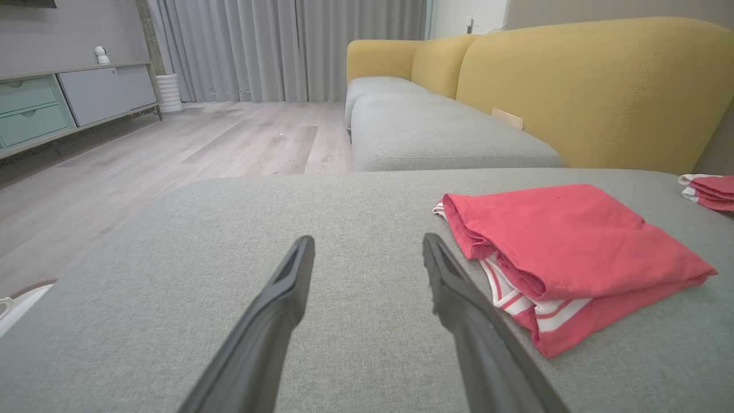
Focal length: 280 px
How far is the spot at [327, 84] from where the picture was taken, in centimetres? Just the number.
359.5
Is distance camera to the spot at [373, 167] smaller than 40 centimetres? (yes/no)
no
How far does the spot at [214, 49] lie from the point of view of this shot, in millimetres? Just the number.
3289
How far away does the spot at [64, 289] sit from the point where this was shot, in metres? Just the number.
0.265
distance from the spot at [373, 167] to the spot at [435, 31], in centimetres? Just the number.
297.6
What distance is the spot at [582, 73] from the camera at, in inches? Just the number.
29.0
